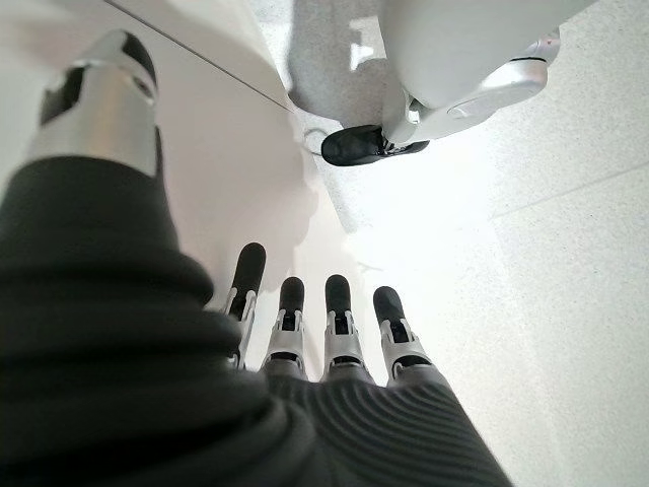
<question>From this vantage point, how far off is the point at 458,180?
[A] 189 millimeters
[B] 326 millimeters
[C] 563 millimeters</question>
<answer>C</answer>
<question>depth of the point at 636,257
[A] 844 millimeters
[B] 565 millimeters</question>
<answer>B</answer>
<question>What distance separates the point at 609,436 from the camera?
[A] 418 millimeters
[B] 287 millimeters
[C] 609 millimeters</question>
<answer>C</answer>
<question>What's the z-distance of the point at 607,139 from the camera?
[A] 532 millimeters
[B] 284 millimeters</question>
<answer>A</answer>
<question>Does the point at 265,123 lie farther from the camera than the point at 587,396?
[A] Yes
[B] No</question>
<answer>B</answer>
<question>how far is it the point at 636,257 to the point at 587,396
[A] 563 millimeters
[B] 272 millimeters</question>
<answer>B</answer>
<question>How far is the point at 536,270 from me, looking through this camera?
[A] 282 millimeters
[B] 1200 millimeters
[C] 137 millimeters
[D] 582 millimeters</question>
<answer>D</answer>
<question>How far off is the point at 607,139 from the point at 458,180?
[A] 235 millimeters
[B] 110 millimeters</question>
<answer>A</answer>
